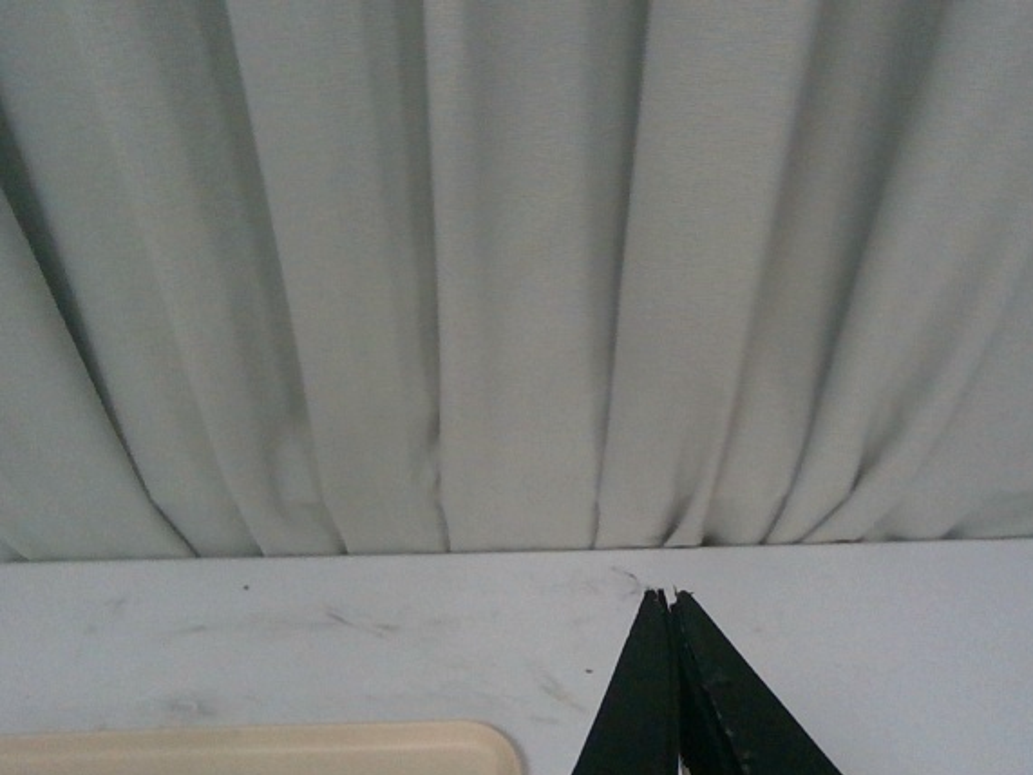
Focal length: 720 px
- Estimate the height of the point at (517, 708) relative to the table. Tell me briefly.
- Its height is 0.0in.
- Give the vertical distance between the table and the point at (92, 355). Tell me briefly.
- It's 6.6in up.
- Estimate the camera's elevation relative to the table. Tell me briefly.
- The camera is at 13.4in.
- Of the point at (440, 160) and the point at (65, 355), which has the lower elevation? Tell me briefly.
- It's the point at (65, 355).
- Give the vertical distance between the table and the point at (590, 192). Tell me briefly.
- It's 10.2in up.
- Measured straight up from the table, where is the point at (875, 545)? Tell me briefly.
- It's 0.0in up.
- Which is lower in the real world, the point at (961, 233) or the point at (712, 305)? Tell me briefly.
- The point at (712, 305) is lower.
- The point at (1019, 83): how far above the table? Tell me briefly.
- Its height is 12.3in.
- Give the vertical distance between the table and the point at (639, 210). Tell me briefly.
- Its height is 10.0in.
